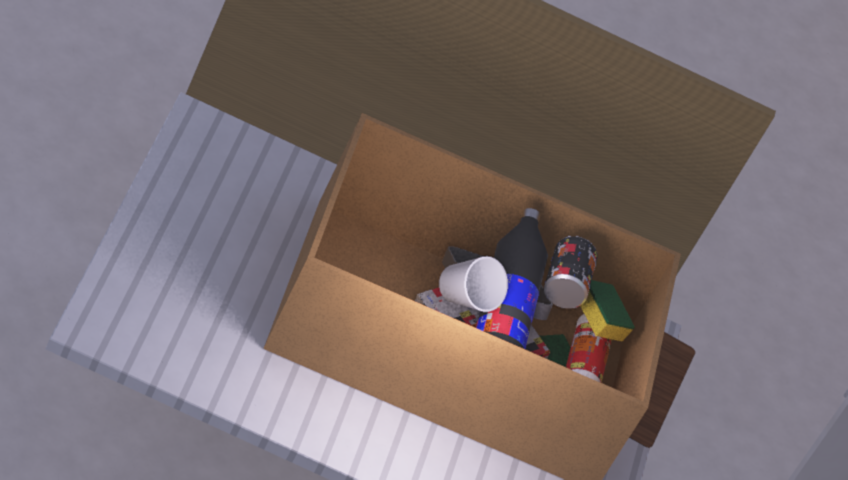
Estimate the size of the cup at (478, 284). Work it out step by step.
Actual size ~ 10.8 cm
Opposite edges: (442, 294), (506, 278)
Size in pixels = sqrt((506 - 442)**2 + (294 - 278)**2) = 66 px
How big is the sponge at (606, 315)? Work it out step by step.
Actual size ~ 10.7 cm
Opposite edges: (591, 284), (619, 340)
Size in pixels = sqrt((619 - 591)**2 + (340 - 284)**2) = 63 px
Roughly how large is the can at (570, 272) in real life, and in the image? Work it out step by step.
Actual size ~ 12.4 cm
Opposite edges: (561, 306), (580, 237)
Size in pixels = sqrt((580 - 561)**2 + (306 - 237)**2) = 72 px
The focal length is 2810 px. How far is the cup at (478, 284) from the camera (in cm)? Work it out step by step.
Distance from the camera = focal length * actual size / size in pixels = 2810 * 10.8 / 66 = 459.8 cm
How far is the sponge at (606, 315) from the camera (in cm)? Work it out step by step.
Distance from the camera = focal length * actual size / size in pixels = 2810 * 10.7 / 63 = 477.3 cm
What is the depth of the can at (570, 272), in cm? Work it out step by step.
Distance from the camera = focal length * actual size / size in pixels = 2810 * 12.4 / 72 = 483.9 cm
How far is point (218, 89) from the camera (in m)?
5.441
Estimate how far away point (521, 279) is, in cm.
465.1
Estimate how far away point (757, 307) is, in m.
6.490
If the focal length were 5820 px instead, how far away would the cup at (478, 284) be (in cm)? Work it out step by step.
Distance from the camera = focal length * actual size / size in pixels = 5820 * 10.8 / 66 = 952.4 cm
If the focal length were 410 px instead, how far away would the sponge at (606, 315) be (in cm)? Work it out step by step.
Distance from the camera = focal length * actual size / size in pixels = 410 * 10.7 / 63 = 69.6 cm
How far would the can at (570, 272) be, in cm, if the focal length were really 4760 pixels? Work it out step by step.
Distance from the camera = focal length * actual size / size in pixels = 4760 * 12.4 / 72 = 819.8 cm
